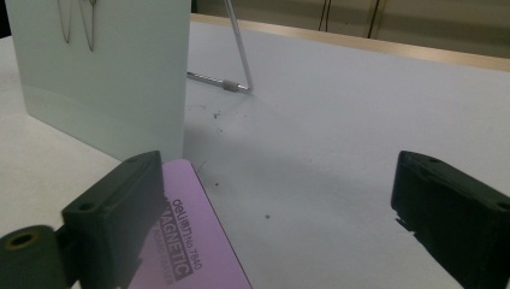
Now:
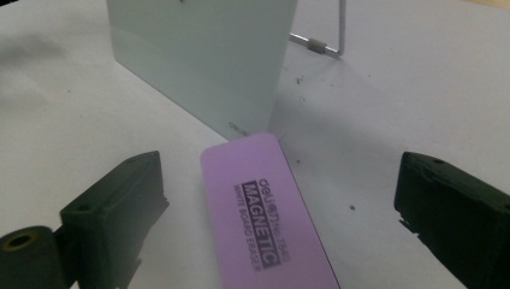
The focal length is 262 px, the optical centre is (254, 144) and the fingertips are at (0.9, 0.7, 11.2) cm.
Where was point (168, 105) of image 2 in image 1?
[87, 150]
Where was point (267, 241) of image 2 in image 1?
[180, 254]
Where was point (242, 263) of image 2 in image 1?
[154, 280]
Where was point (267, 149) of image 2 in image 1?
[181, 173]
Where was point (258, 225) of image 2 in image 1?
[170, 242]
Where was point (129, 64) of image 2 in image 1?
[43, 116]
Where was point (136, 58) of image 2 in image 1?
[50, 109]
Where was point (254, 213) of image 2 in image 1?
[168, 231]
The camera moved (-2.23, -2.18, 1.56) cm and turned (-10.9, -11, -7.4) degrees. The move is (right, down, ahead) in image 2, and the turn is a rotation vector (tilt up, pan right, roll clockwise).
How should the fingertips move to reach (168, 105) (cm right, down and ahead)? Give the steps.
Same point in image 1: (87, 150)
Lens distortion: small
With the camera's turn undone = (87, 150) rotated by (10.9, 11, 7.4) degrees = (152, 85)
Disparity in y = 85 - 105 = -20 px
Pixels from centre = 85 - 144 = -59 px
Depth = (focal length * move down - pixels from centre * move ahead) / disparity = (262 * (-2.18) - (-59) * 1.56) / (-20) = (-571.16 - (-92.04)) / (-20) = -479.12 / (-20) = 24.0 cm
Right of the camera = (x - centre x) * depth / focal length = (168 - 254) * 24.0 / 262 = -7.9 cm
Down from the camera = (y - centre y) * depth / focal length = (105 - 144) * 24.0 / 262 = -3.6 cm
Offset = (right, down, depth) - fingertips = (-7.9, -3.6, 24.0) - (0.9, 0.7, 11.2) = (-8.8, -4.3, 12.8) cm
Between the fingers? no
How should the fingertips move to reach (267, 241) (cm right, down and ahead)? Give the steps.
Same point in image 1: (180, 254)
Lens distortion: small
With the camera's turn undone = (180, 254) rotated by (10.9, 11, 7.4) degrees = (225, 190)
Disparity in y = 190 - 241 = -51 px
Pixels from centre = 190 - 144 = 46 px
Depth = (focal length * move down - pixels from centre * move ahead) / disparity = (262 * (-2.18) - 46 * 1.56) / (-51) = (-571.16 - 71.76) / (-51) = -642.92 / (-51) = 12.6 cm
Right of the camera = (x - centre x) * depth / focal length = (267 - 254) * 12.6 / 262 = 0.6 cm
Down from the camera = (y - centre y) * depth / focal length = (241 - 144) * 12.6 / 262 = 4.7 cm
Offset = (right, down, depth) - fingertips = (0.6, 4.7, 12.6) - (0.9, 0.7, 11.2) = (-0.3, 4.0, 1.4) cm
Between the fingers? no
